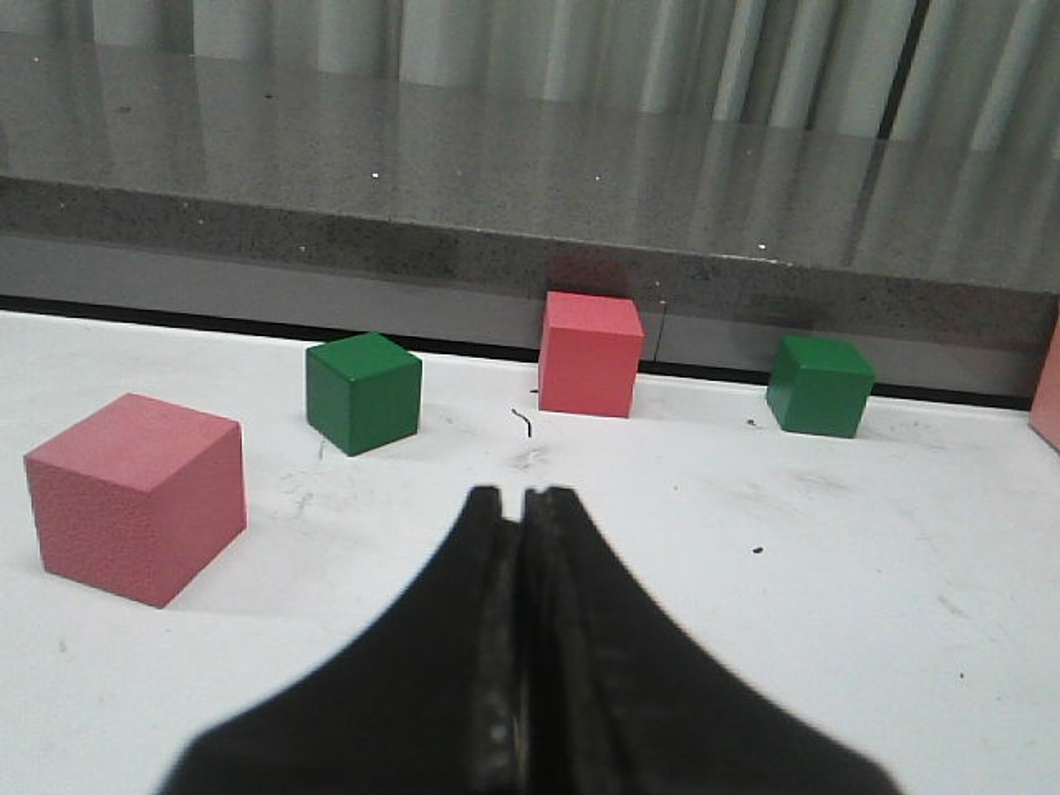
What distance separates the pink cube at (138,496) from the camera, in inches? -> 12.5 inches
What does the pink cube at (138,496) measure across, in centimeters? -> 9.6 centimeters
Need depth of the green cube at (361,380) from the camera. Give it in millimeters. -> 439 millimeters
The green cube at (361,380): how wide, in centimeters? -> 6.4 centimeters
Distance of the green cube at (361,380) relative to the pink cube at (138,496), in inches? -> 5.6 inches
